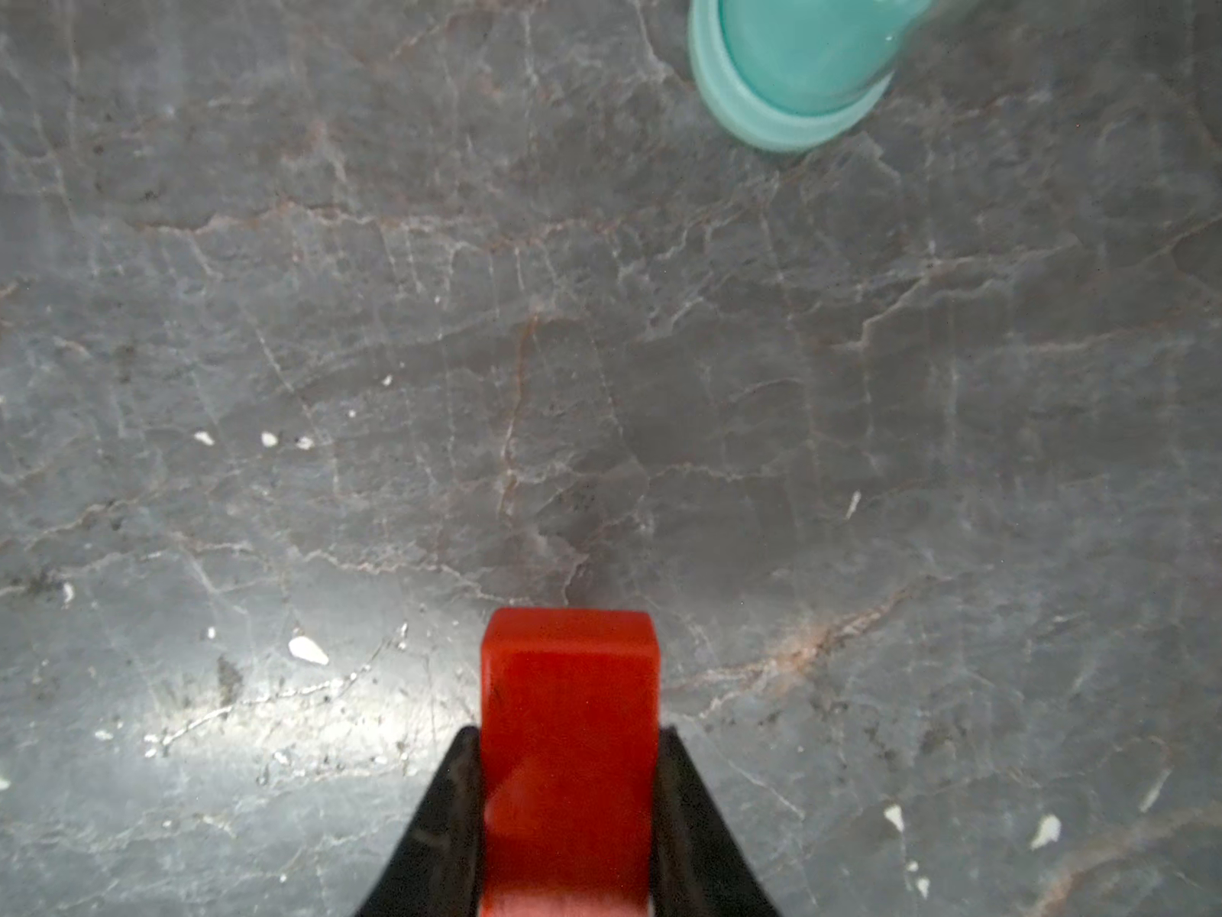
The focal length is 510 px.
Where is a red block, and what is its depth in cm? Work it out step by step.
Position in the image: (570, 666)
Endpoints: (481, 762), (655, 765)
Span in pixels = √((655 − 481)² + (765 − 762)²) = 174 px
Actual span ≈ 2.7 cm
Distance from the camera = focal length × actual span / span in pixels = 510 × 2.7 / 174 = 7.9 cm
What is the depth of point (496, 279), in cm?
11.1
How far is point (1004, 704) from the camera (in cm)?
13.8
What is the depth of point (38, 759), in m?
0.120
